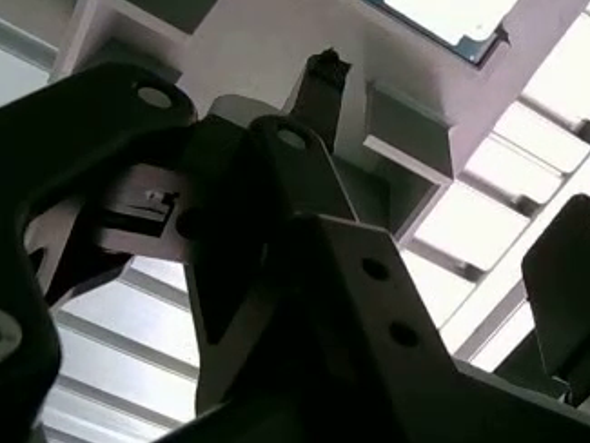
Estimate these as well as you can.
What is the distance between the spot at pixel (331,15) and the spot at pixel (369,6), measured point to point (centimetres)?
~2.0 centimetres
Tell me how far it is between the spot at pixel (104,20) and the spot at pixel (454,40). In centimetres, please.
~11.2 centimetres
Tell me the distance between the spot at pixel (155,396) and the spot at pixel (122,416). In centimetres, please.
~2.4 centimetres
